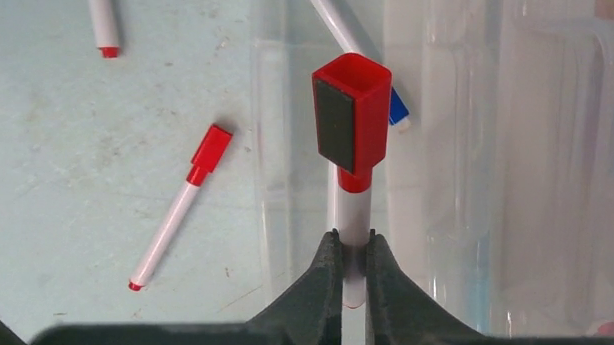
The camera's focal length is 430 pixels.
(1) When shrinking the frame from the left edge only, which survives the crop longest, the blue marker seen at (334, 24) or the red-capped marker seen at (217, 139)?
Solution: the blue marker
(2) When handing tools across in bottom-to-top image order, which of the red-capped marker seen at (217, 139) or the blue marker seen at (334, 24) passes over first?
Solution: the red-capped marker
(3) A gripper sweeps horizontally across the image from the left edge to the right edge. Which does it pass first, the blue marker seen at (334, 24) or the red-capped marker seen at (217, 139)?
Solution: the red-capped marker
